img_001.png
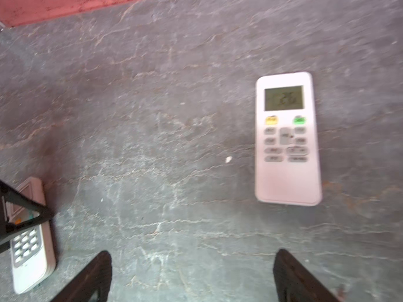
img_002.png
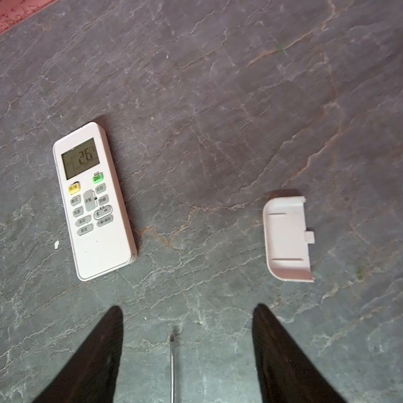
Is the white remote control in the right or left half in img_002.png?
left
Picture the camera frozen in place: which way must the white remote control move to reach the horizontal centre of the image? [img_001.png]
left
